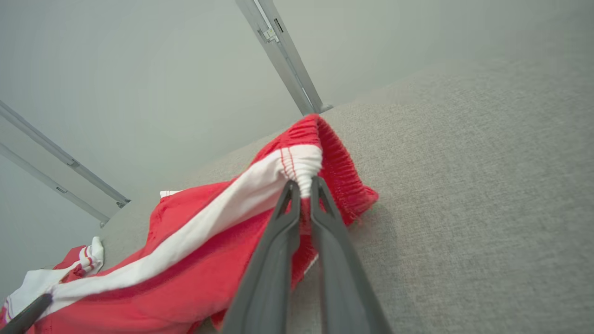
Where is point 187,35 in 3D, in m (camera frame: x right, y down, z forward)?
(-0.289, -0.342, 0.596)

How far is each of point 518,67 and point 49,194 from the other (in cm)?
134.7

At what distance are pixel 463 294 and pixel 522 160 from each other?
0.102 metres

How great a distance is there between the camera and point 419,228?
0.501 feet

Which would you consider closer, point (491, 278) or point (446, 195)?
point (491, 278)

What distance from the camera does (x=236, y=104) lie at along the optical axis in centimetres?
70.9

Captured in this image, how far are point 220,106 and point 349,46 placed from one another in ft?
1.364

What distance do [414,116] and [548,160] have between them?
0.116m

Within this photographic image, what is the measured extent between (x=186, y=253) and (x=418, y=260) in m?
0.142

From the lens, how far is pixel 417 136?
215 millimetres

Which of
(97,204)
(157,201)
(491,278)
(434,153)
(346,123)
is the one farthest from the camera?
(97,204)

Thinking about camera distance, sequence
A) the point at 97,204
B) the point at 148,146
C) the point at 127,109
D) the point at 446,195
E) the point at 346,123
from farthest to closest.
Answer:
the point at 97,204
the point at 148,146
the point at 127,109
the point at 346,123
the point at 446,195

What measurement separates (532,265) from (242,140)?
29.79 inches

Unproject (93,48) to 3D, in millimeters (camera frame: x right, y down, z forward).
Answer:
(-589, -338, 636)

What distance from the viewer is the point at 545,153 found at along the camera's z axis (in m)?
0.147

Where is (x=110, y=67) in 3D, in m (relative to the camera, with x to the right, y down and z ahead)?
(-0.562, -0.294, 0.672)

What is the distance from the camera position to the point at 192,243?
5.19 inches

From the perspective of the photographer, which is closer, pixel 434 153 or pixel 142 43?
pixel 434 153

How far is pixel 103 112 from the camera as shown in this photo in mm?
778

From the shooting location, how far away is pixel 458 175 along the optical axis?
0.544 feet

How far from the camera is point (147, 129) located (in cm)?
80.5

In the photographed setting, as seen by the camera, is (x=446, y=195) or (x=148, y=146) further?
(x=148, y=146)

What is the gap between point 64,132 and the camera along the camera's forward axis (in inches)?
33.52
